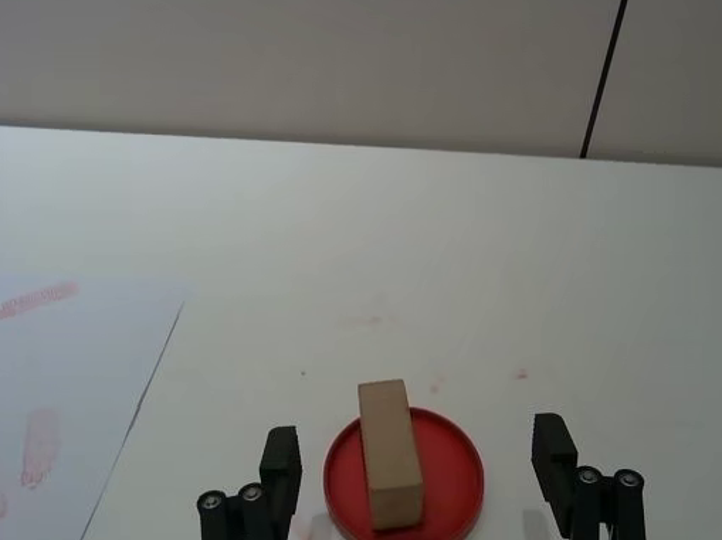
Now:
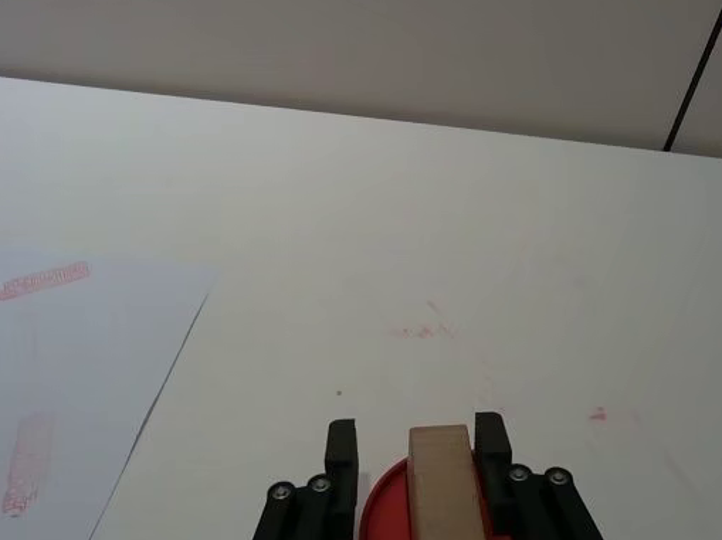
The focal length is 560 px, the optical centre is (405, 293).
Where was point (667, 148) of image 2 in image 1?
[583, 155]
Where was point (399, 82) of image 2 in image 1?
[343, 111]
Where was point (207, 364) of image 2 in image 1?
[187, 359]
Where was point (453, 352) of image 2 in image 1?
[397, 334]
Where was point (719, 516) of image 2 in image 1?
[619, 448]
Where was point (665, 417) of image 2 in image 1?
[577, 374]
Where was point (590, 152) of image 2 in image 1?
[515, 161]
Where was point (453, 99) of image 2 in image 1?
[392, 123]
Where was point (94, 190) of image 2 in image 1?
[76, 220]
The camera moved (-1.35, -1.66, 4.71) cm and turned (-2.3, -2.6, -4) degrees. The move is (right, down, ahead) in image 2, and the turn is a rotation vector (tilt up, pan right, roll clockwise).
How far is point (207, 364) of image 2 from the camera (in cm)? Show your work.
Match in image 1: (187, 359)
Lens distortion: small
Without the rotation = (187, 359) rotated by (2.3, 2.6, 4) degrees = (213, 321)
Shift in y = 321 − 364 = -43 px
Pixels from centre = 321 − 293 = 28 px
Depth = (focal length × move down − pixels from centre × move ahead) / shift = (560 × (-1.66) − 28 × 4.71) / (-43) = (-929.6 − 131.88) / (-43) = -1061.48 / (-43) = 24.7 cm
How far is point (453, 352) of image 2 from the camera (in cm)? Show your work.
Match in image 1: (397, 334)
Lens distortion: small
Without the rotation = (397, 334) rotated by (2.3, 2.6, 4) degrees = (420, 312)
Shift in y = 312 − 352 = -40 px
Pixels from centre = 312 − 293 = 19 px
Depth = (focal length × move down − pixels from centre × move ahead) / shift = (560 × (-1.66) − 19 × 4.71) / (-40) = (-929.6 − 89.49) / (-40) = -1019.09 / (-40) = 25.5 cm
